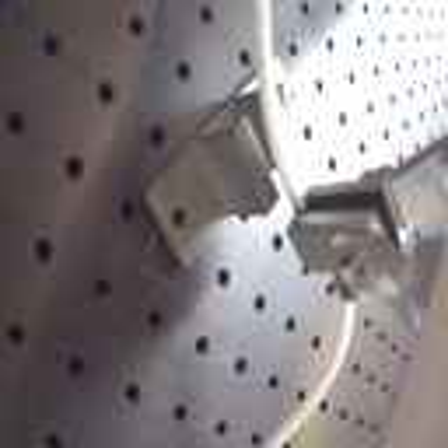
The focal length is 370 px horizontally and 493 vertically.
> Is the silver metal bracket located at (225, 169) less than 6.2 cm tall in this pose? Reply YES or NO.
YES.
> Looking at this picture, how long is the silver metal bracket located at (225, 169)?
Maybe 4.4 cm.
